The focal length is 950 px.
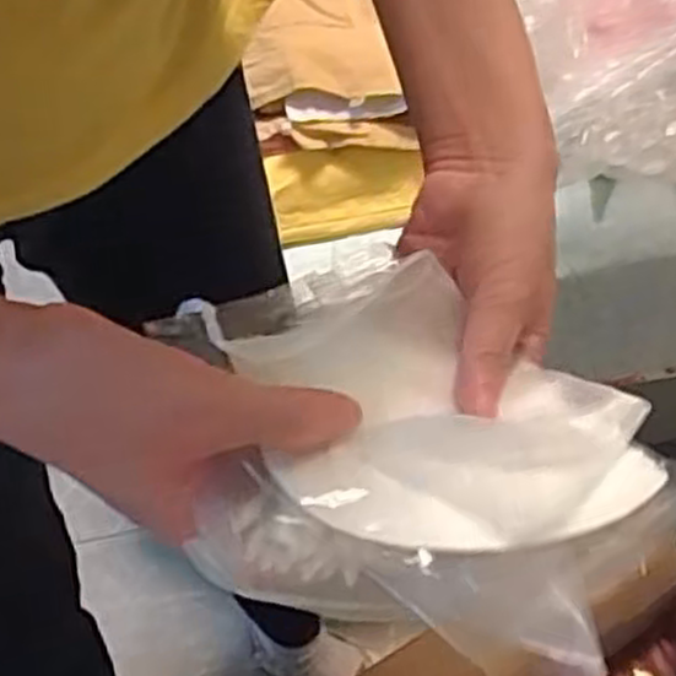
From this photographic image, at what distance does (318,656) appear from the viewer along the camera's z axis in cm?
107.2

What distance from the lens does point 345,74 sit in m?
0.828

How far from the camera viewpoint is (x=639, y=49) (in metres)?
0.919

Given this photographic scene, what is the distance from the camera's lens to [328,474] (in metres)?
0.301

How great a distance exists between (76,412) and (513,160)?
0.628ft

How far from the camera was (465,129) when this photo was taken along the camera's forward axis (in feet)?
1.248

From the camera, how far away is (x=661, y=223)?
0.910m

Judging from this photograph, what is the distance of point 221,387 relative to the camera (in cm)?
29.8

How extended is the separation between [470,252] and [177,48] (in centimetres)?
21.6

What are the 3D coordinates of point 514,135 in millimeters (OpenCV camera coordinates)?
(72, -82, 379)

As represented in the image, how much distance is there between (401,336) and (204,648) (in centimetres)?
88.6

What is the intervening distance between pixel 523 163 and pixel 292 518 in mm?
174

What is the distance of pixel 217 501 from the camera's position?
296mm

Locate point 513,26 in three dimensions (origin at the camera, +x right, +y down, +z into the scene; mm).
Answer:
(73, -128, 386)

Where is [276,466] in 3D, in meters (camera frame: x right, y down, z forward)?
(-0.018, 0.040, 0.299)

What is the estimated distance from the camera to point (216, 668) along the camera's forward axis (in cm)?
112.8

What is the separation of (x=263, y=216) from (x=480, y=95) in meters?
0.278
